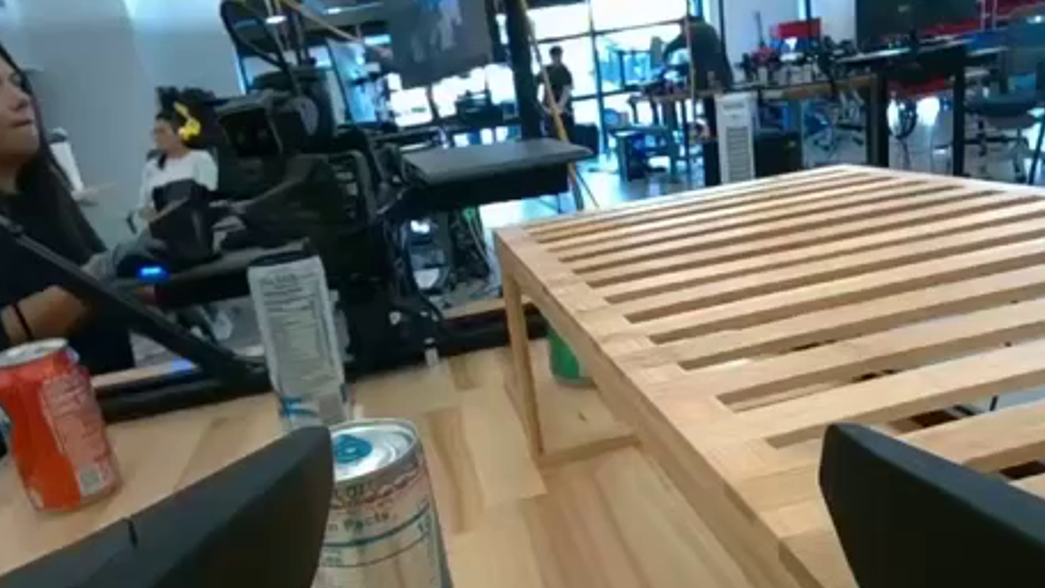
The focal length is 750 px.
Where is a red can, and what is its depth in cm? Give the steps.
Pixel: (40, 387)
Opposite edges: (24, 346), (80, 504)
Apparent size = sqrt((80 - 24)**2 + (504 - 346)**2) = 168 px
True size ~ 12.6 cm
Depth = focal length * true size / apparent size = 750 * 12.6 / 168 = 56.2 cm
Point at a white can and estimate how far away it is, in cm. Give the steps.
Pixel: (283, 274)
Opposite edges: (264, 345), (336, 328)
Apparent size = sqrt((336 - 264)**2 + (345 - 328)**2) = 74 px
True size ~ 5.6 cm
Depth = focal length * true size / apparent size = 750 * 5.6 / 74 = 56.8 cm
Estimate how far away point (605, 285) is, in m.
0.32
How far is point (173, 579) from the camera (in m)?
0.07
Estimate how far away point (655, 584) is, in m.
0.39
